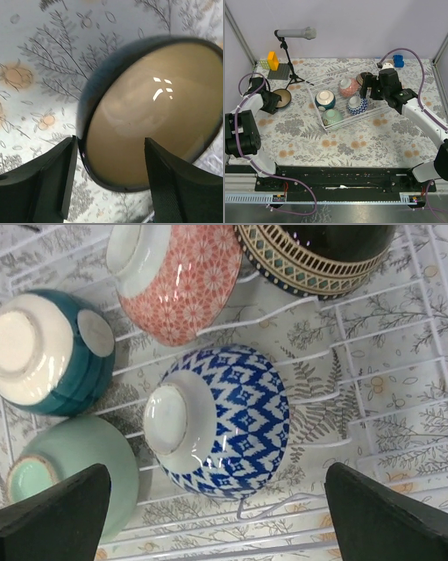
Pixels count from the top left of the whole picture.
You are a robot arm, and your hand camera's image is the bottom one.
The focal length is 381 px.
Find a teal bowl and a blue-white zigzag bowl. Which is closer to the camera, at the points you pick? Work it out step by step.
Teal bowl: at (50, 355), depth ≈ 29.6 cm
Blue-white zigzag bowl: at (230, 420), depth ≈ 23.1 cm
Compare the depths: 23.1 < 29.6
Answer: blue-white zigzag bowl
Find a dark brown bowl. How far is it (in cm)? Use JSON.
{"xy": [317, 241], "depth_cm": 21.8}
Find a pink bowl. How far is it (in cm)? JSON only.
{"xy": [183, 276], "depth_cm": 24.1}
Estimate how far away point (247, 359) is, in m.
0.251
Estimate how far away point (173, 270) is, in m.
0.240
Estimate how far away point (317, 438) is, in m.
0.317
